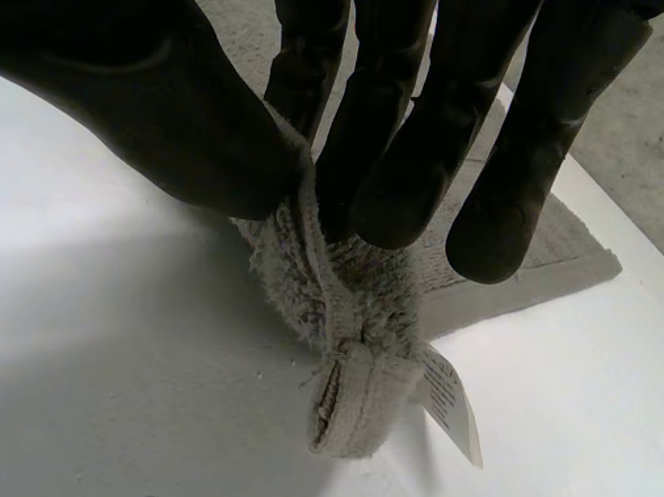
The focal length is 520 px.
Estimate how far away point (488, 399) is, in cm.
20.3
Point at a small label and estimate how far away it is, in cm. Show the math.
Pixel: (452, 404)
Edges: (432, 417), (468, 399)
Size in the image = √((468 - 432)² + (417 - 399)²) = 40 px
Real size ≈ 1.3 cm
Distance = focal length × real size / size in the image = 520 × 1.3 / 40 = 16.9 cm
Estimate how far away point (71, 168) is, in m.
0.154
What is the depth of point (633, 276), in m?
0.431
